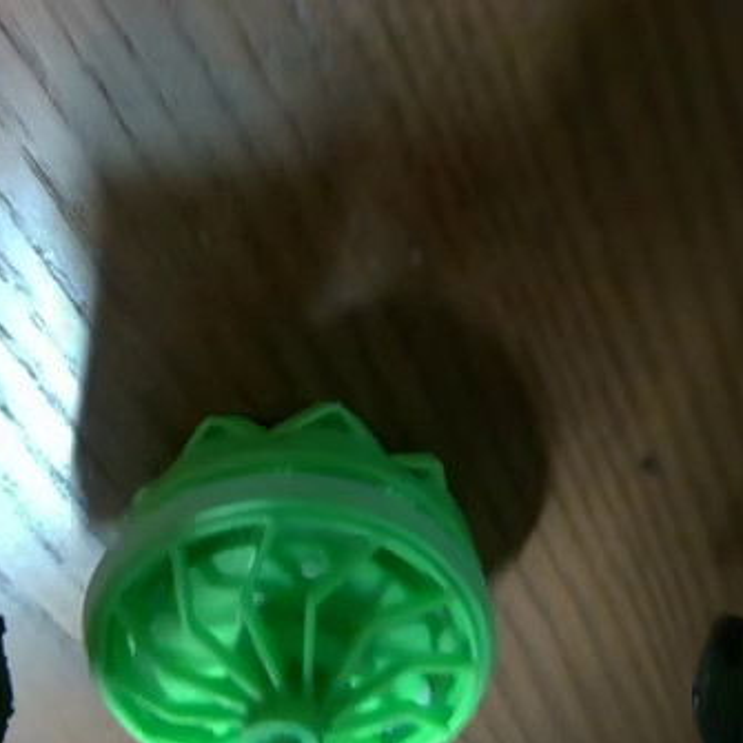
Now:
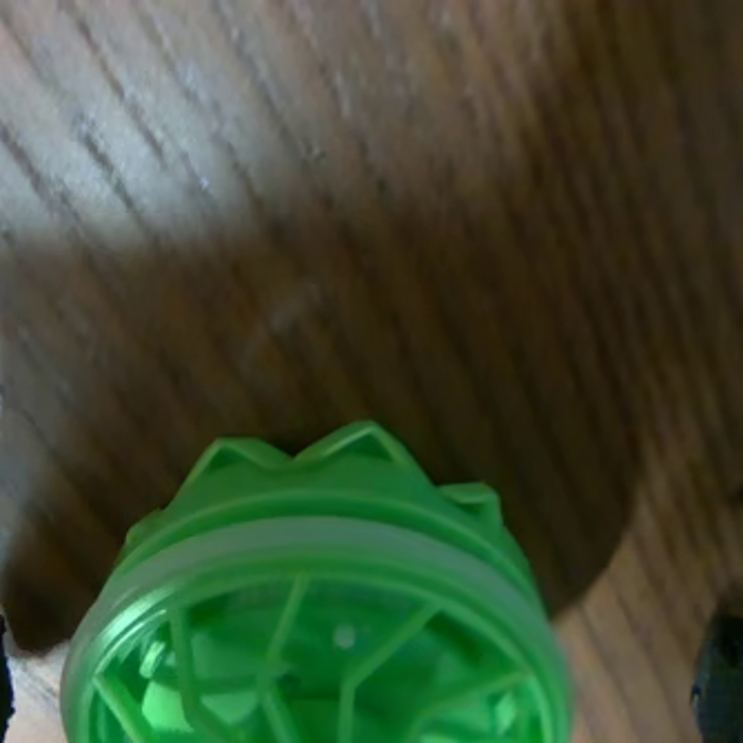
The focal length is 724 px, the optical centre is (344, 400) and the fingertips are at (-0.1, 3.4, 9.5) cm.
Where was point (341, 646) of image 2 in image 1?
[306, 576]
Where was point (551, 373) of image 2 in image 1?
[482, 363]
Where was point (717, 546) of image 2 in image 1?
[627, 506]
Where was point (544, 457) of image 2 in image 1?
[479, 432]
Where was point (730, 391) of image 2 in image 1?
[630, 375]
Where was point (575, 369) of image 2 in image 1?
[503, 361]
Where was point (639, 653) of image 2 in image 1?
[567, 599]
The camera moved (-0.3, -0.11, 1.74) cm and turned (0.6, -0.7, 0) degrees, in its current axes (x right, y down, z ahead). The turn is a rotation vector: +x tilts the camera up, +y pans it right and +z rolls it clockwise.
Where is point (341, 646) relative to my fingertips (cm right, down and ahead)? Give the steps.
Match in image 1: (306, 576)
Lens distortion: small
Corrected for the turn = (306, 576) rotated by (-0.6, 0.7, 0) degrees = (315, 584)
Disparity in y = 584 - 646 = -62 px
Pixels from centre = 584 - 400 = 184 px
Depth = (focal length * move down - pixels from centre * move ahead) / disparity = (724 * (-0.11) - 184 * 1.74) / (-62) = (-79.64 - 320.16) / (-62) = -399.8 / (-62) = 6.4 cm
Right of the camera = (x - centre x) * depth / focal length = (341 - 344) * 6.4 / 724 = 0.0 cm
Down from the camera = (y - centre y) * depth / focal length = (646 - 400) * 6.4 / 724 = 2.2 cm
From the fingertips = (right, down, depth) - fingertips = (0.0, 2.2, 6.4) - (-0.1, 3.4, 9.5) = (0.1, -1.2, -3.1) cm
Between the fingers? no
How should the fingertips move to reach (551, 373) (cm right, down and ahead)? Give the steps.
Match in image 1: (482, 363)
Lens distortion: small
Corrected for the turn = (482, 363) rotated by (-0.6, 0.7, 0) degrees = (491, 371)
Disparity in x = 491 - 551 = -60 px
Pixels from centre = 491 - 344 = 147 px
Depth = (focal length * move right - pixels from centre * move ahead) / disparity = (724 * (-0.3) - 147 * 1.74) / (-60) = (-217.2 - 255.78) / (-60) = -472.98 / (-60) = 7.9 cm
Right of the camera = (x - centre x) * depth / focal length = (551 - 344) * 7.9 / 724 = 2.3 cm
Down from the camera = (y - centre y) * depth / focal length = (373 - 400) * 7.9 / 724 = -0.3 cm
From the fingertips = (right, down, depth) - fingertips = (2.3, -0.3, 7.9) - (-0.1, 3.4, 9.5) = (2.4, -3.7, -1.6) cm
Between the fingers? no
